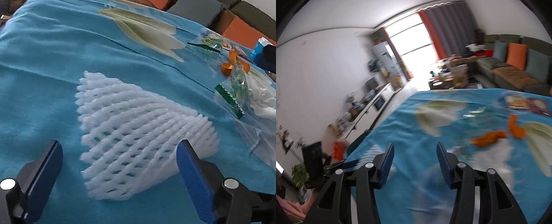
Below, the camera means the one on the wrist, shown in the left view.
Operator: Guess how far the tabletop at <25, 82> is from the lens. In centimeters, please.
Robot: 13.9
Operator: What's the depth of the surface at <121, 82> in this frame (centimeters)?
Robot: 17.6
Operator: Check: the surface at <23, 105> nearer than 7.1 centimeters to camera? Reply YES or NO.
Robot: NO.
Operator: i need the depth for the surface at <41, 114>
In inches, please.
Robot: 4.9
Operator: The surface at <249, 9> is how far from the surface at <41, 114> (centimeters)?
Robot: 193.9
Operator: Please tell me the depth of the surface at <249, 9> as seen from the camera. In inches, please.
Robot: 57.3
